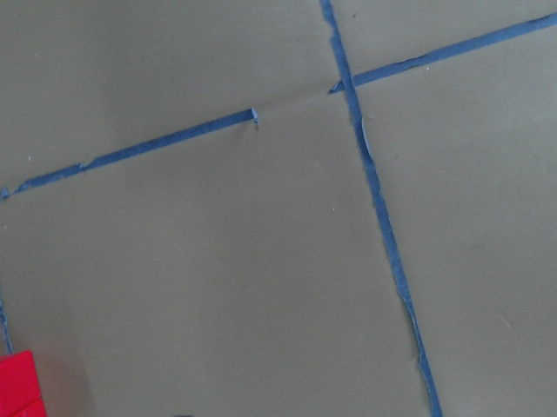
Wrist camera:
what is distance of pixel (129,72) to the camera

It's 400 millimeters away.

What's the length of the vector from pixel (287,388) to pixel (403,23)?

I get 350 millimeters.

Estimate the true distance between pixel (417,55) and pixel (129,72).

Roughly 276 millimeters.

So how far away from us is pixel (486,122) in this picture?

I'd estimate 351 millimeters.

